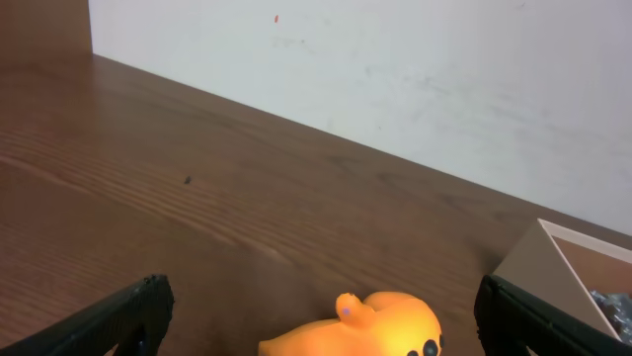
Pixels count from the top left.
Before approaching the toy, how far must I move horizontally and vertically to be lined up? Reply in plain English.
48 millimeters to the right and 108 millimeters down, then it's aligned.
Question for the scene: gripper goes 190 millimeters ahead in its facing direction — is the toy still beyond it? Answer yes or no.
no
